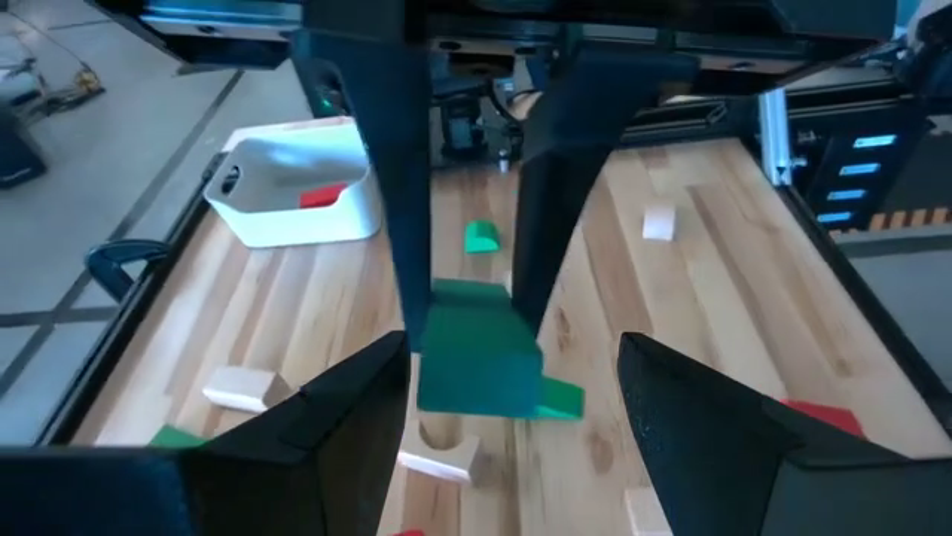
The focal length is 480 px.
Which side of the plain wooden block located at (246, 389) do I put my fingers on to slide it farther from the gripper, right or left, in the camera view?
Answer:
Right.
In the picture, if the green block located at (563, 395) slid a little to the left, would the sideways gap between the green block located at (563, 395) and the plain wooden block located at (246, 389) widen?
Answer:
No.
